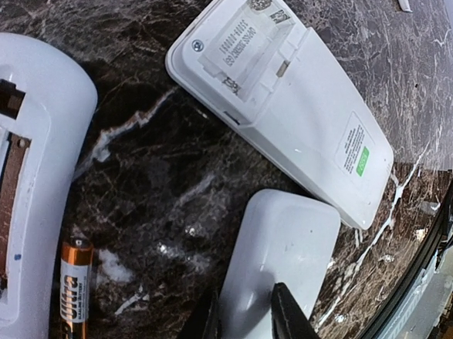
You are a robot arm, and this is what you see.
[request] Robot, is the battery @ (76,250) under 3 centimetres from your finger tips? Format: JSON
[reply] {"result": false}
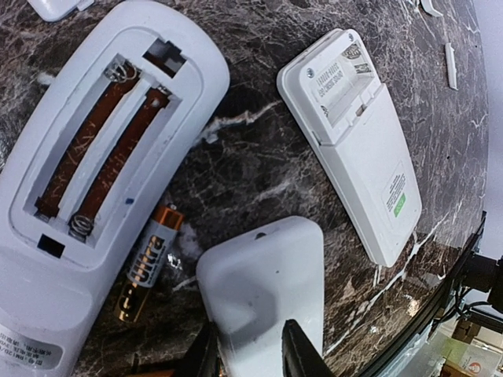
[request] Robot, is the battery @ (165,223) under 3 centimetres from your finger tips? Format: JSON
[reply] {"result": false}
